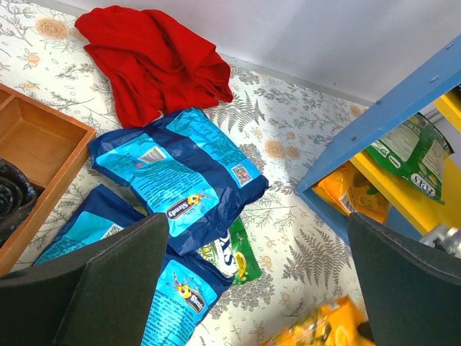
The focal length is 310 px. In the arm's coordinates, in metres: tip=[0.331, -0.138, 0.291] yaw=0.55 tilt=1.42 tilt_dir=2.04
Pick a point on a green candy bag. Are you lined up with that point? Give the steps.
Green candy bag: at (229, 252)
Going straight down, the gripper lands at: (147, 297)
Offset right in the picture: about 0.090 m
Offset up in the picture: about 0.061 m
Picture right, in the arm's axes = (cos(yaw), sin(yaw)) = (cos(0.55), sin(0.55)) = (0.853, 0.523)
Picture up, in the arm's axes = (-sin(yaw), cos(yaw)) = (-0.523, 0.853)
Move = offset right * picture right + offset up * picture up = 0.090 * (0.853, 0.523) + 0.061 * (-0.523, 0.853) = (0.045, 0.099) m
Goal = tip + move = (0.331, -0.138) + (0.045, 0.099) = (0.376, -0.039) m
Distance to move = sqrt(0.045^2 + 0.099^2) = 0.109 m
Lined up (within 0.02 m)? 0.109 >= 0.02, so no
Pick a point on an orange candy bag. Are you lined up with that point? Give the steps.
Orange candy bag: at (326, 327)
Going straight down, the gripper lands at: (147, 297)
Offset right in the picture: about 0.200 m
Offset up in the picture: about -0.028 m
Picture right, in the arm's axes = (cos(yaw), sin(yaw)) = (cos(0.55), sin(0.55)) = (0.853, 0.523)
Picture up, in the arm's axes = (-sin(yaw), cos(yaw)) = (-0.523, 0.853)
Move = offset right * picture right + offset up * picture up = 0.200 * (0.853, 0.523) + (-0.028) * (-0.523, 0.853) = (0.185, 0.081) m
Goal = tip + move = (0.331, -0.138) + (0.185, 0.081) = (0.516, -0.057) m
Distance to move = sqrt(0.185^2 + 0.081^2) = 0.202 m
Lined up (within 0.02 m)? 0.202 >= 0.02, so no
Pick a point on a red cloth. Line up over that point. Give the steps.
Red cloth: at (163, 66)
Going straight down, the gripper lands at: (147, 297)
Offset right in the picture: about -0.045 m (measured parallel to the ground, though from here the point appears right of the landing spot)
Offset up in the picture: about 0.314 m
Picture right, in the arm's axes = (cos(yaw), sin(yaw)) = (cos(0.55), sin(0.55)) = (0.853, 0.523)
Picture up, in the arm's axes = (-sin(yaw), cos(yaw)) = (-0.523, 0.853)
Move = offset right * picture right + offset up * picture up = -0.045 * (0.853, 0.523) + 0.314 * (-0.523, 0.853) = (-0.203, 0.244) m
Goal = tip + move = (0.331, -0.138) + (-0.203, 0.244) = (0.128, 0.106) m
Distance to move = sqrt((-0.203)^2 + 0.244^2) = 0.317 m
Lined up to begin with (within 0.02 m)? 0.317 >= 0.02, so no
